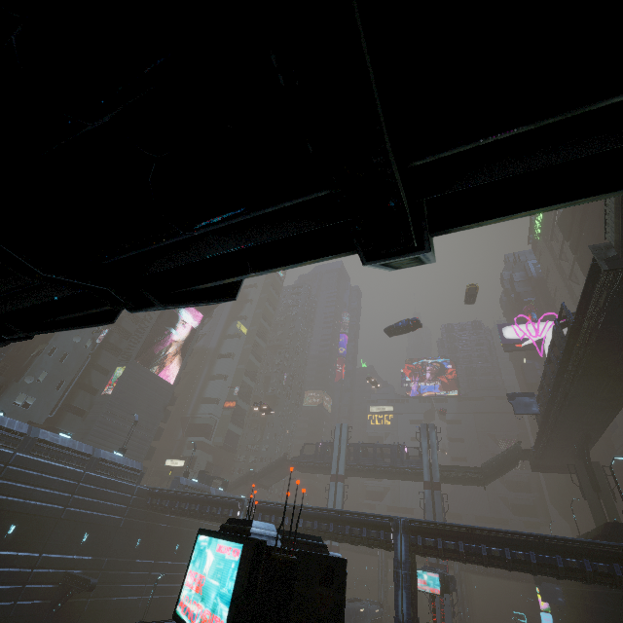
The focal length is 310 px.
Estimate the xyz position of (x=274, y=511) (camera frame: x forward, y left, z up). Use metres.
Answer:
(26.84, 3.15, -17.24)

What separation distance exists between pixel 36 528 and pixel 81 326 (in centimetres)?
3452

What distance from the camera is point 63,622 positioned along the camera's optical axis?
25.5m

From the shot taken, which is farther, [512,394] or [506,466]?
[506,466]

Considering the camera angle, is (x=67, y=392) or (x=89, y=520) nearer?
(x=89, y=520)

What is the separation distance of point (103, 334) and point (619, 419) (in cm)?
8081

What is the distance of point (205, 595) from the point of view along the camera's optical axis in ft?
18.8

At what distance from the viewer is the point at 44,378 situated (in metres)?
37.0

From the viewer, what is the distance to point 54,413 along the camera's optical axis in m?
37.5

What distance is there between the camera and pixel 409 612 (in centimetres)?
1991

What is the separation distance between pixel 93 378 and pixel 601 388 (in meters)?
57.0

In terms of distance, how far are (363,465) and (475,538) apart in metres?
30.5

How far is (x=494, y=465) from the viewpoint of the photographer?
43125mm

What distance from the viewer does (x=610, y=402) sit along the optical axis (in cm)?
2720

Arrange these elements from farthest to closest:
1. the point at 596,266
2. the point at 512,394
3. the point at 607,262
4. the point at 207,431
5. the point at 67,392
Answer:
the point at 207,431
the point at 67,392
the point at 512,394
the point at 596,266
the point at 607,262

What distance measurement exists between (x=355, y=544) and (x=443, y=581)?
8147 mm

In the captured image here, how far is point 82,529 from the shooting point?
27.6m

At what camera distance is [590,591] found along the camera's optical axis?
25.5 metres

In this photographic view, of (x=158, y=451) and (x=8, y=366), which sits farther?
(x=158, y=451)

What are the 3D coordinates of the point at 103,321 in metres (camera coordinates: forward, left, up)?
(2.67, 1.78, -0.09)

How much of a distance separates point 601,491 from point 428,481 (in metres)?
18.5

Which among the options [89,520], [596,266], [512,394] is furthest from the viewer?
[512,394]

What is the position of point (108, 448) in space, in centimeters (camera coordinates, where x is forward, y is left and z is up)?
(4094, 2667, -1797)
